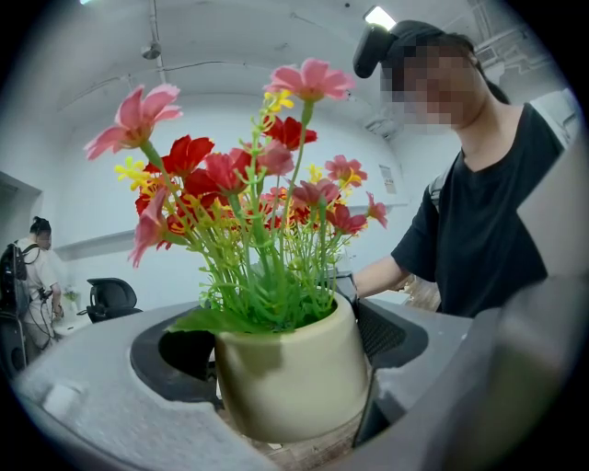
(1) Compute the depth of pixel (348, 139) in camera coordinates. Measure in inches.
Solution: 70.4 in.
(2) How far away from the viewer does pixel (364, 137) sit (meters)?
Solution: 1.985 m.
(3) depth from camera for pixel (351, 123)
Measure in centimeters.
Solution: 189.8 cm.
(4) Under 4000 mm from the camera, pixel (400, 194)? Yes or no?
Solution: Yes.
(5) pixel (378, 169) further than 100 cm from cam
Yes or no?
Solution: Yes.
